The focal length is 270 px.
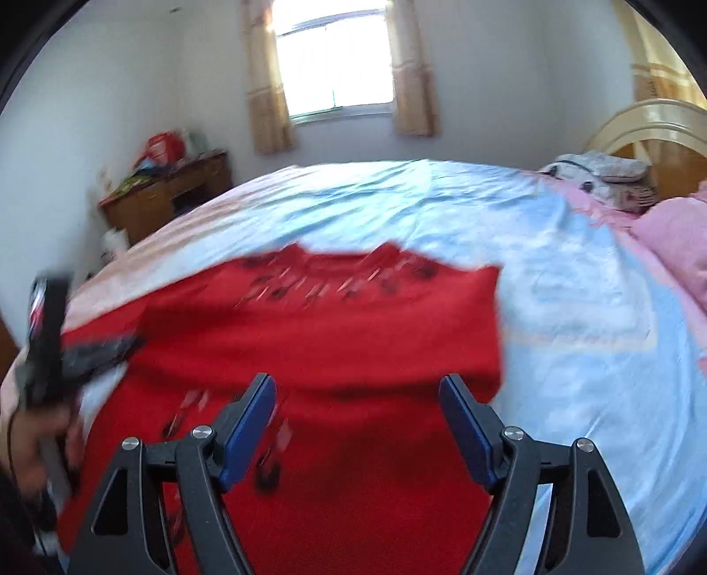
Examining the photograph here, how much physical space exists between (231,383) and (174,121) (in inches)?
119.06

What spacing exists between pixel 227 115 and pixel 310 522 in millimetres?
2738

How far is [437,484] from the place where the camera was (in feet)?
0.42

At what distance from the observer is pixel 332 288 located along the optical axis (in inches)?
12.39

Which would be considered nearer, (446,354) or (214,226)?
(446,354)

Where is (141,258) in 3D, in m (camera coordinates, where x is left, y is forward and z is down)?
(0.501, 0.490, -0.109)

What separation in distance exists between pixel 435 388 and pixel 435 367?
0.02 m

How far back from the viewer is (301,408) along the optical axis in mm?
174

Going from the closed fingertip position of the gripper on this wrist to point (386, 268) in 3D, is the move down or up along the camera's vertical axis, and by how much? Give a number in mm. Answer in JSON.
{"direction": "up", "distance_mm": 81}

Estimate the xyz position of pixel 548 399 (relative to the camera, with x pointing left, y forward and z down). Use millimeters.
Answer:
(-151, 164, 74)

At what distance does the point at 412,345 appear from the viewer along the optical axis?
0.677ft

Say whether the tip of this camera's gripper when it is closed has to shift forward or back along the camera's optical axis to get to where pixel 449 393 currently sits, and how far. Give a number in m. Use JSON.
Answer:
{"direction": "back", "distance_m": 0.030}

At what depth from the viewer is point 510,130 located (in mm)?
1449

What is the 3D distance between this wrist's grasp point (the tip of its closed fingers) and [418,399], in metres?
0.06

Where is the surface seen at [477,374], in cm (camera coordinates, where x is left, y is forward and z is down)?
(-8.4, 17.1, 4.8)

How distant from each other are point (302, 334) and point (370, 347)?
0.07 m

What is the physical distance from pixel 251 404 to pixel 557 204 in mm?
781

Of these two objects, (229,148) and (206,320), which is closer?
(206,320)

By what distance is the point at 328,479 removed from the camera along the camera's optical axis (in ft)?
0.45

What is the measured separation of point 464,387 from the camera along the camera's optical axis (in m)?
0.10

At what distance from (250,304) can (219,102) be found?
2.59 meters

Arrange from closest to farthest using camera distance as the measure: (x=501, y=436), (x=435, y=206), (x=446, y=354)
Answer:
(x=501, y=436) → (x=446, y=354) → (x=435, y=206)

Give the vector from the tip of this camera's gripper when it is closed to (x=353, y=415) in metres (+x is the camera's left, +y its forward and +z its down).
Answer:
(0.002, 0.034, 0.033)

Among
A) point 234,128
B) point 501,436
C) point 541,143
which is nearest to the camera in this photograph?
point 501,436

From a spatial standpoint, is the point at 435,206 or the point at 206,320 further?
the point at 435,206

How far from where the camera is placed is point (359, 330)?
0.24 metres

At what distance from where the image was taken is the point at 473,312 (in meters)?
0.22
